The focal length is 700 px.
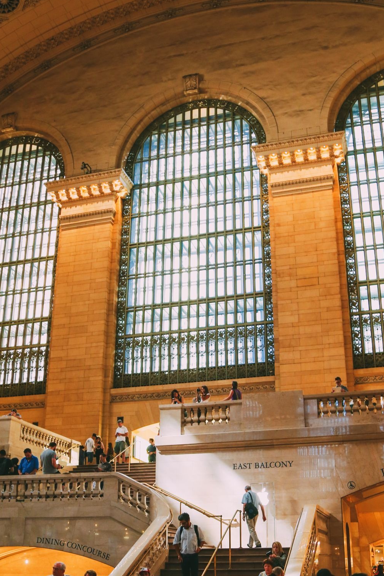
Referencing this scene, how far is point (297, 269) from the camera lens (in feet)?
71.7

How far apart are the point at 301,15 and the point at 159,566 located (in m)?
21.3

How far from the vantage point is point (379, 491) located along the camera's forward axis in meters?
15.0

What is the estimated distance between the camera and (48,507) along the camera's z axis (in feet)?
46.8

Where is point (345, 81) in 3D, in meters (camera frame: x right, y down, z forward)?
(5.28, -7.04, 24.47)

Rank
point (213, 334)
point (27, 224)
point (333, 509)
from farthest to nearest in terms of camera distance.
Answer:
1. point (27, 224)
2. point (213, 334)
3. point (333, 509)

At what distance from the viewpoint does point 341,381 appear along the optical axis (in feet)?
60.8

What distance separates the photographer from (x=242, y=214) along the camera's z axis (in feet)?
79.1

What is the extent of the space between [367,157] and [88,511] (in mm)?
15356

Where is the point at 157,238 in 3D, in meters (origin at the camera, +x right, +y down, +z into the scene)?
(-1.20, -1.71, 24.85)

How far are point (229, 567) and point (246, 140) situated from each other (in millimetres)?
16802

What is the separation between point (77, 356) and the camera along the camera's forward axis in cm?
2327

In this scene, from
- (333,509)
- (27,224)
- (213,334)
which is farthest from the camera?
(27,224)

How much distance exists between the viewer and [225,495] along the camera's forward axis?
14963 millimetres

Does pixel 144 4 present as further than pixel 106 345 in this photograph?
Yes

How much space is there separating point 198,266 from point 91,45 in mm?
11221

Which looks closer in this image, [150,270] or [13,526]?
[13,526]

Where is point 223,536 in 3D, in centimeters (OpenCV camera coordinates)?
(52, 419, 1146)

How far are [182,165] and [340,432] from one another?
14092mm

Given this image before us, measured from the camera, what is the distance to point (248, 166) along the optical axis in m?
24.9

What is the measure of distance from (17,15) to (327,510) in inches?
888

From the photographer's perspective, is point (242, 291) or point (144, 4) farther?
point (144, 4)

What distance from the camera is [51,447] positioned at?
1995cm
